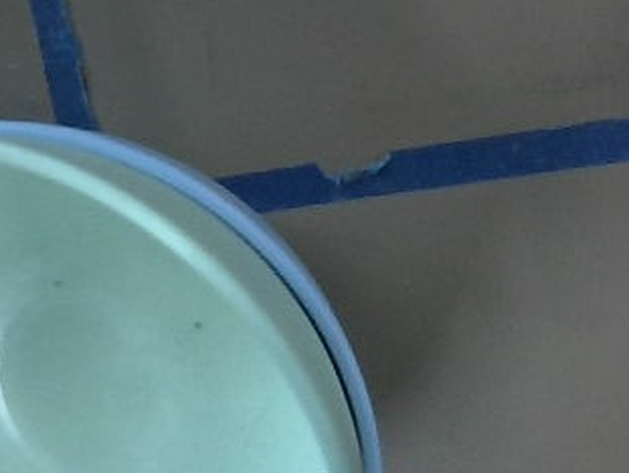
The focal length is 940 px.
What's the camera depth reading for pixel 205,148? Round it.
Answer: Seen from the camera, pixel 205,148 lies at a depth of 0.22 m.
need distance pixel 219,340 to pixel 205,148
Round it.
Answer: The distance of pixel 219,340 from pixel 205,148 is about 0.04 m.
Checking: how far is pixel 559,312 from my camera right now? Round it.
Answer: Pixel 559,312 sits 0.22 m from the camera.
